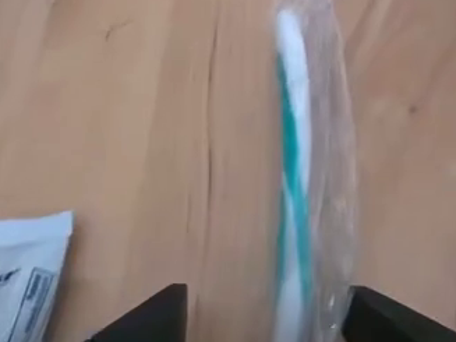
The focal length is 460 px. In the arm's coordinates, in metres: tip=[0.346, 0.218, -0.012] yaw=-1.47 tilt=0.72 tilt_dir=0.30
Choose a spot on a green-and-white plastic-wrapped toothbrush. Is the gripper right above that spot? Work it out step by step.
Green-and-white plastic-wrapped toothbrush: at (296, 222)
Where the gripper would land: (279, 301)
Offset right in the image: about 0.005 m
Offset up in the image: about 0.019 m
Image right, in the arm's axes = (cos(yaw), sin(yaw)) = (cos(-1.47), sin(-1.47)) = (0.101, -0.995)
Image up, in the arm's axes = (-sin(yaw), cos(yaw)) = (0.995, 0.101)
Move = offset right * image right + offset up * image up = 0.005 * (0.101, -0.995) + 0.019 * (0.995, 0.101) = (0.019, -0.003) m
New position = tip + move = (0.346, 0.218) + (0.019, -0.003) = (0.365, 0.215) m
Distance to move = sqrt(0.019^2 + (-0.003)^2) = 0.019 m
Lined up (within 0.02 m)? 0.019 < 0.02, so yes
